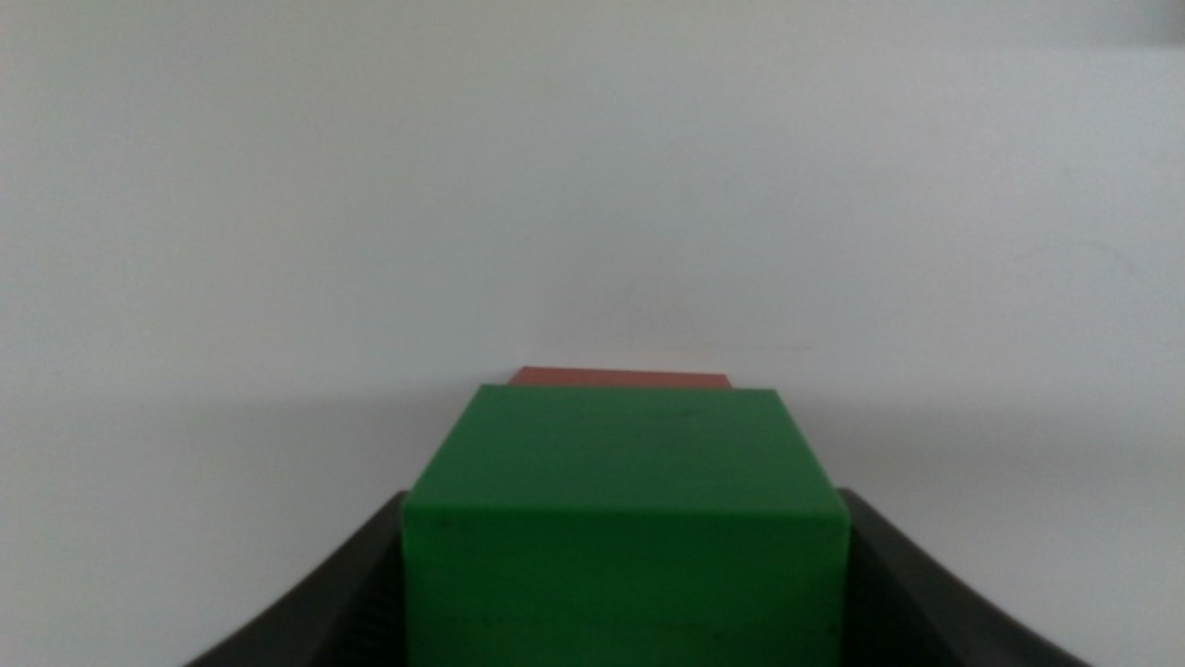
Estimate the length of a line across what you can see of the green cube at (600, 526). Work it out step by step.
True size ≈ 5.2 cm
Edge pixels: (404, 526), (847, 526)
Apparent size = 847 - 404 = 443 px
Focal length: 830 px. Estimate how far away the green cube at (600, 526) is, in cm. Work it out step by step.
Distance = focal length × true size / apparent size = 830 × 5.2 / 443 = 9.7 cm
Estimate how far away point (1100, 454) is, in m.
0.20
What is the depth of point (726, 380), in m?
0.19
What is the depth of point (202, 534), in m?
0.20
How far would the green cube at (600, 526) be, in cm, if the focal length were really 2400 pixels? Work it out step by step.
Distance = focal length × true size / apparent size = 2400 × 5.2 / 443 = 28.2 cm
